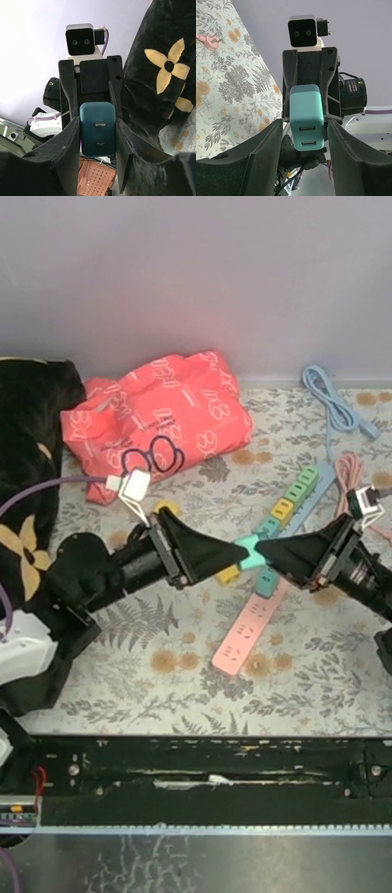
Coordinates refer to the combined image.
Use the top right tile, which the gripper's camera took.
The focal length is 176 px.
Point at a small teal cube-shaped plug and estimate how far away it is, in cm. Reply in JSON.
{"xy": [307, 118], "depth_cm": 13.3}
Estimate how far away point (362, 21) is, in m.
0.628
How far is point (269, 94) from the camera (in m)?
0.625
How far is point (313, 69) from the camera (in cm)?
24.7
